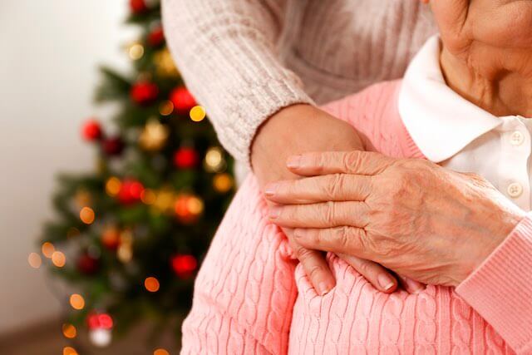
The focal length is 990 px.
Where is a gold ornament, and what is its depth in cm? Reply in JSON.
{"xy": [153, 135], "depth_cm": 167.5}
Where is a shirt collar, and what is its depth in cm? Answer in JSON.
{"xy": [438, 109], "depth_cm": 81.6}
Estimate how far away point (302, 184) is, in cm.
78.3
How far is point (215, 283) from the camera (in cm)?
82.5
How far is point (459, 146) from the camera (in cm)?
79.6
